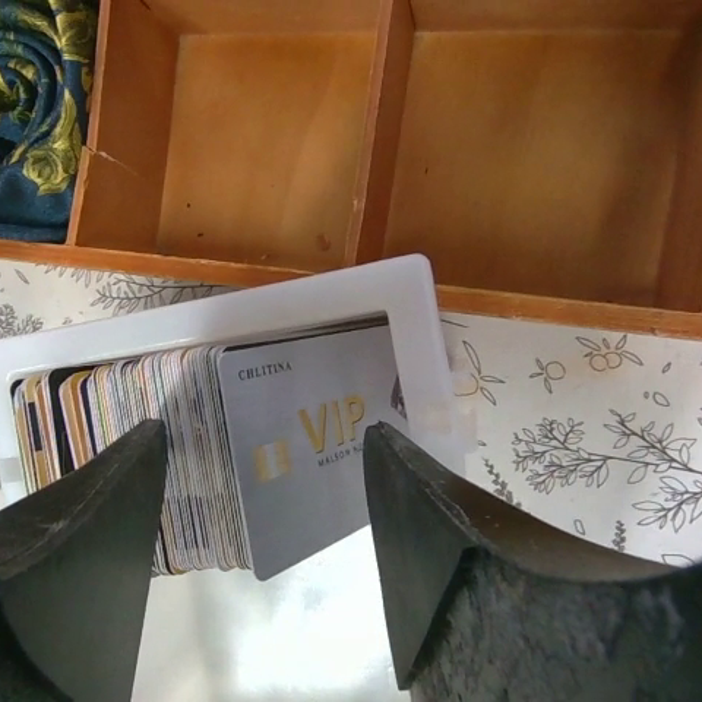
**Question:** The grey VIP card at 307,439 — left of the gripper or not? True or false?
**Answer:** false

